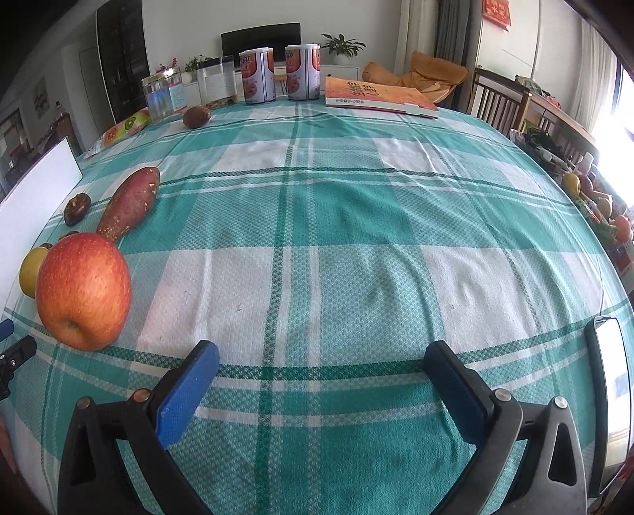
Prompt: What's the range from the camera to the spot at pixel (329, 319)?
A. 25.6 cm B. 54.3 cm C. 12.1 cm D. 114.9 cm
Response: C

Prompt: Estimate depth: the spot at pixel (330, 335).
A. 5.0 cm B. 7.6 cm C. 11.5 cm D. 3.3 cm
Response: C

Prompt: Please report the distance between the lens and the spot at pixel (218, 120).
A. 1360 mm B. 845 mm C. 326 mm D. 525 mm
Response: C

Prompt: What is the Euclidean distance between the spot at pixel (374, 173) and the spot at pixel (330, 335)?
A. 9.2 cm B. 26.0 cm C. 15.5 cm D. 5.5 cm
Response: C

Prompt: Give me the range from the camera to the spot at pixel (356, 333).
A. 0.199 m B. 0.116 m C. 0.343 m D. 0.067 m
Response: B

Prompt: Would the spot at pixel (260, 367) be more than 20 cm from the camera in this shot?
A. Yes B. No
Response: B

